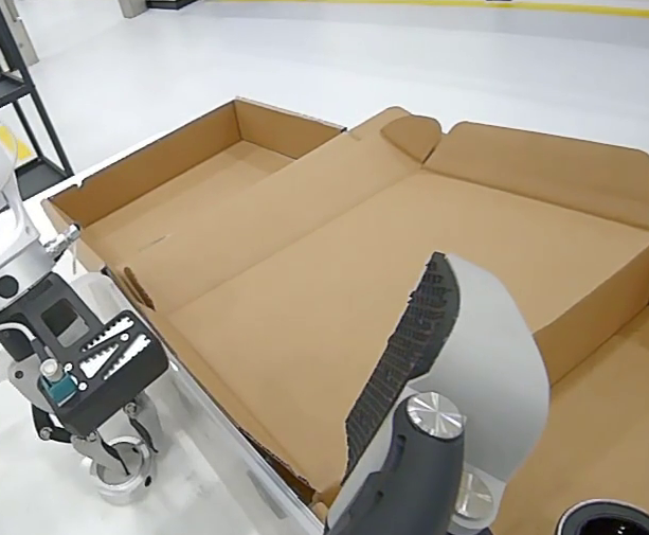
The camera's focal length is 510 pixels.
Find the depth of the surface at (303,471). [metres] Number only.
0.31
How far away does the surface at (229,341) sit from the point where this was shot? [metres] Number only.
0.40
Distance of the surface at (521,28) relative to the surface at (131,41)? [metres] Number only.
2.78
I'd like to know how much farther the surface at (150,38) is than the surface at (420,432) from where the camera is. [metres] Number only.
3.73
Is it the case that the surface at (131,41) is closer to the camera than the surface at (548,185)? Return a boolean.
False
